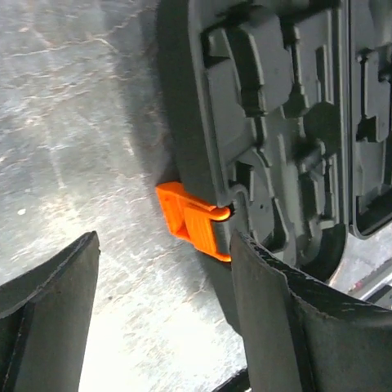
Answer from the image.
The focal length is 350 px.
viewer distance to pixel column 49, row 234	179 millimeters
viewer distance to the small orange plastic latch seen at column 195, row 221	196 millimeters
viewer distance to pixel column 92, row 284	129 millimeters
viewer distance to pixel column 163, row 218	224 millimeters
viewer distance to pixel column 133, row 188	205 millimeters
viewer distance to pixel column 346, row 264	413 millimeters
